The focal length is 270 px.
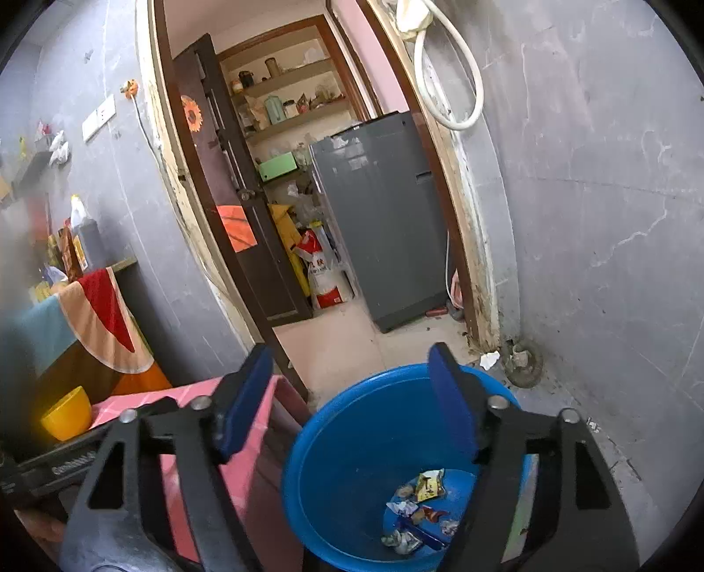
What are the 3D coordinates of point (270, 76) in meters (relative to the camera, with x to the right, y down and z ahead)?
(-0.560, -1.483, 1.508)

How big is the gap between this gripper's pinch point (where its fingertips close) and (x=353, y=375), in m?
0.942

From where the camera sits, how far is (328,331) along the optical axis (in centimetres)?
139.5

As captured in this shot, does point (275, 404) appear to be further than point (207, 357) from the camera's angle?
No

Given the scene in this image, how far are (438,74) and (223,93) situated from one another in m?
1.295

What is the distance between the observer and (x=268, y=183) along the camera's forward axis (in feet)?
5.333

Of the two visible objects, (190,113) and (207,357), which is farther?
(190,113)

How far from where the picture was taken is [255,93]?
1568 millimetres

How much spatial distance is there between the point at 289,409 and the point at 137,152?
773 mm

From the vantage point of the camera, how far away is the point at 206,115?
120.1 cm

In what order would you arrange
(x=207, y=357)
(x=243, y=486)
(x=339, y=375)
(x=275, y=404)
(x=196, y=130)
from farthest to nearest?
(x=196, y=130) → (x=339, y=375) → (x=207, y=357) → (x=275, y=404) → (x=243, y=486)

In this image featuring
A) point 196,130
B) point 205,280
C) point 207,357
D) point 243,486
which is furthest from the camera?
point 196,130

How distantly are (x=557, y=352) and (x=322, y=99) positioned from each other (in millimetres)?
1986

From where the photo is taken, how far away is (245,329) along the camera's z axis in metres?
0.729

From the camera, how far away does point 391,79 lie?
1.076 metres

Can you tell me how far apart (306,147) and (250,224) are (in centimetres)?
71.0

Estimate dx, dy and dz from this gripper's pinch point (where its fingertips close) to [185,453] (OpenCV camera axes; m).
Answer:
(-0.045, 0.010, -0.078)

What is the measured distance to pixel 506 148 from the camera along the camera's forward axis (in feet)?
1.752

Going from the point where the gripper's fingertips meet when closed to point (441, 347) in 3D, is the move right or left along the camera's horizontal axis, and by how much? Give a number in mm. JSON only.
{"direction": "right", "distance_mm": 39}

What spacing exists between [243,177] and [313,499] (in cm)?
147.5

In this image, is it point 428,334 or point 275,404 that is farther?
point 428,334

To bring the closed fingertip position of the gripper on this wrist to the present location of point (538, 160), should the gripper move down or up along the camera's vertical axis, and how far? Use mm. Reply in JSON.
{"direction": "up", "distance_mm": 298}

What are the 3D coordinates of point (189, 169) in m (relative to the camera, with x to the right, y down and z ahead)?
(-0.447, -0.312, 0.627)

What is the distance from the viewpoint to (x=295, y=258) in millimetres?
1611

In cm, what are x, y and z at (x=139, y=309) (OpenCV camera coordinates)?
(-66.0, 9.6, 67.0)

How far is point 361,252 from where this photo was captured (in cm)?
105.4

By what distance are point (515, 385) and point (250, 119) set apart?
2099mm
